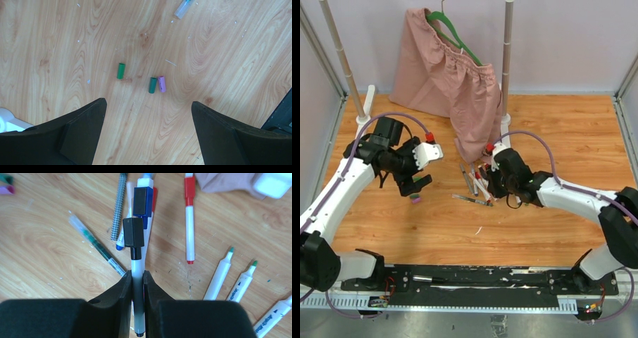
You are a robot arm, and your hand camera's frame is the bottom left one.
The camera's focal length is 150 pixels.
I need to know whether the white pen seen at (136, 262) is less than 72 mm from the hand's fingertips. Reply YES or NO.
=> YES
